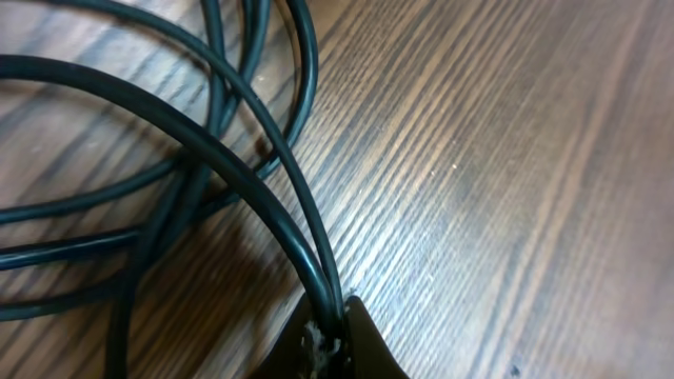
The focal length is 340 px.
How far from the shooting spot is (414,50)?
0.118 m

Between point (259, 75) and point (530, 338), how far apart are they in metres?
0.159

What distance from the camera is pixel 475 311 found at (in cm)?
14.0

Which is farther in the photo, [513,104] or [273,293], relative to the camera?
[513,104]

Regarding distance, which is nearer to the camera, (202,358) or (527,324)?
(202,358)

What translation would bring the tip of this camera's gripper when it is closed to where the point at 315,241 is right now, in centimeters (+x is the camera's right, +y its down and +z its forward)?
(-0.6, -1.8, 0.8)

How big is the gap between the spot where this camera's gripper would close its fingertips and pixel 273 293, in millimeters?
23

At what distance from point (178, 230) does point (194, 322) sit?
0.028 metres

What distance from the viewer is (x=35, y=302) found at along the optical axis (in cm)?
8.4

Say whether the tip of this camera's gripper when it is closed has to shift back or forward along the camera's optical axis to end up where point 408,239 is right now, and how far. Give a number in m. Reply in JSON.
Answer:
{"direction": "forward", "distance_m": 0.029}

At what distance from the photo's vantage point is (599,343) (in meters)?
0.174

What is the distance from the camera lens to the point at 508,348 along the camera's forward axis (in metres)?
0.149

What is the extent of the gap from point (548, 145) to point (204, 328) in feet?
0.495

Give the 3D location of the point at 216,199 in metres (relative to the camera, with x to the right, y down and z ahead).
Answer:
(-0.034, 0.003, 0.097)

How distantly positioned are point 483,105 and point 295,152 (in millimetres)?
77

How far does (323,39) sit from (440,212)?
7.3cm

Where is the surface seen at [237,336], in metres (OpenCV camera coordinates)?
(-0.031, 0.044, 0.104)

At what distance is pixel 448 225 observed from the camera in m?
0.130

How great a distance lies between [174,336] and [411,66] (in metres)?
0.113

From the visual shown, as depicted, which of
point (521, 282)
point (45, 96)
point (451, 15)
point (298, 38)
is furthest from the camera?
point (521, 282)

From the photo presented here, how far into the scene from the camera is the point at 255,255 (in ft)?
0.340

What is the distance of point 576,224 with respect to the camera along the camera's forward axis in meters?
0.159

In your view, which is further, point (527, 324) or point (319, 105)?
point (527, 324)

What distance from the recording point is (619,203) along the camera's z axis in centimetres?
17.0

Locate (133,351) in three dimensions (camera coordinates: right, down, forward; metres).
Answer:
(-0.056, 0.044, 0.093)

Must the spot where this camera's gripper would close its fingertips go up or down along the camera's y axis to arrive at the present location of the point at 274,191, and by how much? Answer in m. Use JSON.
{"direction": "up", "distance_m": 0.033}

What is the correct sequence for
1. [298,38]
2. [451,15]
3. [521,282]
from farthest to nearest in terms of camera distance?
[521,282] → [451,15] → [298,38]
